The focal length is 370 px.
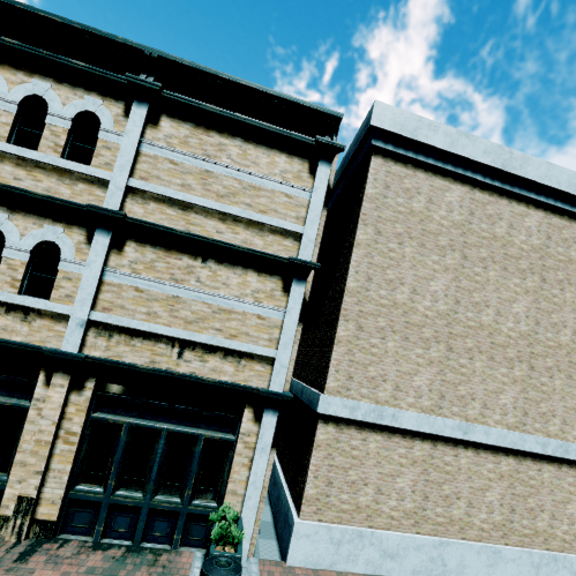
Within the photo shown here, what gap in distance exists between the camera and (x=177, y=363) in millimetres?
7633

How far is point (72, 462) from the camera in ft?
23.3

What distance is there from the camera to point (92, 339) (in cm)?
751

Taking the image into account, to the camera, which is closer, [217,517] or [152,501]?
[217,517]

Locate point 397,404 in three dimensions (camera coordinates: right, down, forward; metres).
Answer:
(2.53, 2.68, 8.10)

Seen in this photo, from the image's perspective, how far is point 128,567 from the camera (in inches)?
251

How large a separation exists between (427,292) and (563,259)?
4083mm

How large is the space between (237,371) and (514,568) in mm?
7928

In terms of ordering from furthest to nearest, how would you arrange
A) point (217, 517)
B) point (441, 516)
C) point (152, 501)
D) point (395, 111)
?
1. point (395, 111)
2. point (441, 516)
3. point (152, 501)
4. point (217, 517)

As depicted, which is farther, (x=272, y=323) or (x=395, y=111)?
(x=395, y=111)

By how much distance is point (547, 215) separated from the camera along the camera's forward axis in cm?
942

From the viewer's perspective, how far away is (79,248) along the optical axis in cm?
777

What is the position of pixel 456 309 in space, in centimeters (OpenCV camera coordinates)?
(412, 55, 866)

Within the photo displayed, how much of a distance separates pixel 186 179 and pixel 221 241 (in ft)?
5.17

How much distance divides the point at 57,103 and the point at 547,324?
481 inches

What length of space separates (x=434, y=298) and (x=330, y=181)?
375 cm

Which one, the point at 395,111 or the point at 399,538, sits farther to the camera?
the point at 395,111

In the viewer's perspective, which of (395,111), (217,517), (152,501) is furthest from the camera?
(395,111)

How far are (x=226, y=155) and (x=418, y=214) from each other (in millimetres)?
4646

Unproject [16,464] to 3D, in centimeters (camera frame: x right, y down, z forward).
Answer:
(-496, 328, 699)

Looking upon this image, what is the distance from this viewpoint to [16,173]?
7.86 metres

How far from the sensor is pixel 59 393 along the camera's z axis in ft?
23.4

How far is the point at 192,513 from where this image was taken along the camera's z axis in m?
7.31
